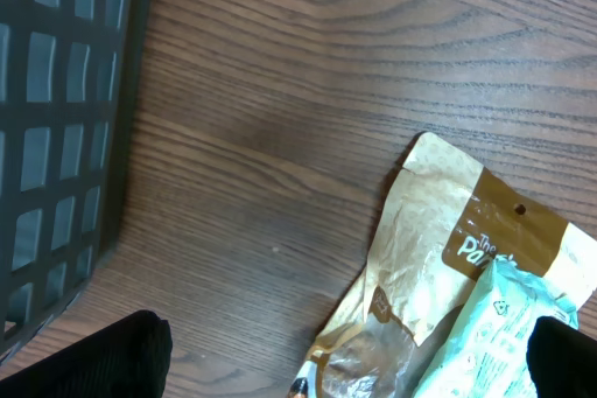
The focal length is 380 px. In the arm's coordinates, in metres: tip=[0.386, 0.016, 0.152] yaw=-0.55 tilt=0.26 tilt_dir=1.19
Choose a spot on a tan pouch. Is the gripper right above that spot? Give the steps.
Tan pouch: at (436, 227)
Spot straight below the gripper: (353, 203)
Offset right in the picture: about 0.049 m
Offset up in the picture: about -0.006 m
Picture right, in the arm's axes = (cos(yaw), sin(yaw)) = (cos(-0.55), sin(-0.55)) = (0.853, -0.523)
Picture up, in the arm's axes = (-sin(yaw), cos(yaw)) = (0.523, 0.853)
Move = offset right * picture right + offset up * picture up = 0.049 * (0.853, -0.523) + (-0.006) * (0.523, 0.853) = (0.039, -0.031) m
Goal = tip + move = (0.386, 0.016) + (0.039, -0.031) = (0.425, -0.015) m
Distance to move = sqrt(0.039^2 + (-0.031)^2) = 0.050 m
Lined up (within 0.02 m)? 0.050 >= 0.02, so no
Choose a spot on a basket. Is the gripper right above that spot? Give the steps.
Basket: at (40, 141)
Spot straight below the gripper: (353, 203)
Offset right in the picture: about -0.125 m
Offset up in the picture: about 0.044 m
Picture right, in the arm's axes = (cos(yaw), sin(yaw)) = (cos(-0.55), sin(-0.55)) = (0.853, -0.523)
Picture up, in the arm's axes = (-sin(yaw), cos(yaw)) = (0.523, 0.853)
Move = offset right * picture right + offset up * picture up = -0.125 * (0.853, -0.523) + 0.044 * (0.523, 0.853) = (-0.084, 0.103) m
Goal = tip + move = (0.386, 0.016) + (-0.084, 0.103) = (0.302, 0.119) m
Distance to move = sqrt((-0.084)^2 + 0.103^2) = 0.133 m
Lined up (within 0.02 m)? 0.133 >= 0.02, so no
